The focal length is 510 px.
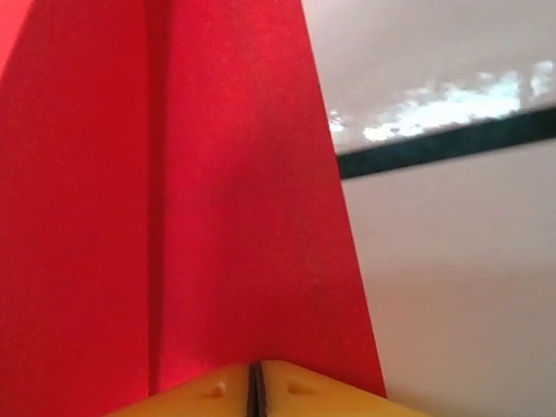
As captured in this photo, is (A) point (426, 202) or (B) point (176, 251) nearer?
(A) point (426, 202)

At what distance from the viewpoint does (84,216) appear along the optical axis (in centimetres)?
9.3

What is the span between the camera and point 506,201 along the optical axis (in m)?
0.06

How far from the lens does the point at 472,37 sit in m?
0.06

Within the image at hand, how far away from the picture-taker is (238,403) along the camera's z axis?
0.07 meters

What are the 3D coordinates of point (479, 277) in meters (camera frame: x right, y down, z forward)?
(0.026, 0.009, 0.068)

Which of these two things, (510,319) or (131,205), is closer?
(510,319)

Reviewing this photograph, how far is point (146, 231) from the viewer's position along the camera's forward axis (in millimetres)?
95

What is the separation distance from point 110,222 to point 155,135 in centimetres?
1.9

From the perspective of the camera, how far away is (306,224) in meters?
0.08

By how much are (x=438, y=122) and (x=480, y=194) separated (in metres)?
0.01

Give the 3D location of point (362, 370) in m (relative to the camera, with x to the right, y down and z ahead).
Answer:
(0.013, 0.025, 0.081)

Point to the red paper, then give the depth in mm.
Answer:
(170, 183), 89 mm

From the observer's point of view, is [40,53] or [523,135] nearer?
[523,135]

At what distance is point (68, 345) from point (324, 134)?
0.07 m

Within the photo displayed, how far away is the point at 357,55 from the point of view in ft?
0.22

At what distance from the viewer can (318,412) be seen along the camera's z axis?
71 mm

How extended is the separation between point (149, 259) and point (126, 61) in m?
0.04
